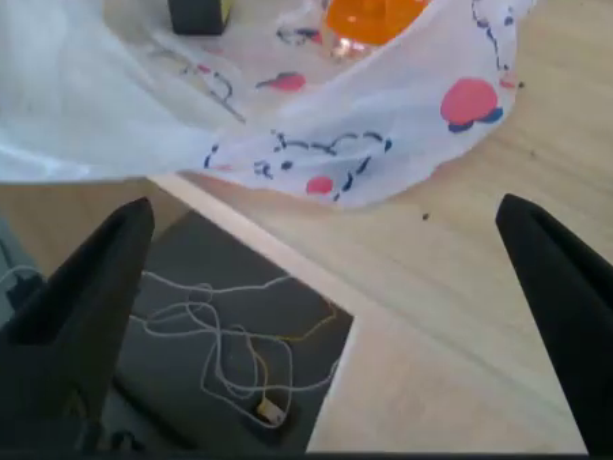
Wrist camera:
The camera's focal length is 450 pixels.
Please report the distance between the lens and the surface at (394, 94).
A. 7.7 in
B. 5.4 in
A
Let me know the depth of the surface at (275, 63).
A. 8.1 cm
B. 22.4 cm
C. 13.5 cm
B
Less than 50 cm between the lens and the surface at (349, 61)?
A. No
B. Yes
B
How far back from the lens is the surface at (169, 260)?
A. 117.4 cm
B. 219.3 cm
A
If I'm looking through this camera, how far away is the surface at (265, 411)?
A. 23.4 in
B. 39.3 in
B
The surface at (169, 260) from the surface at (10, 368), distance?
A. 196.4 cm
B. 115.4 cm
B
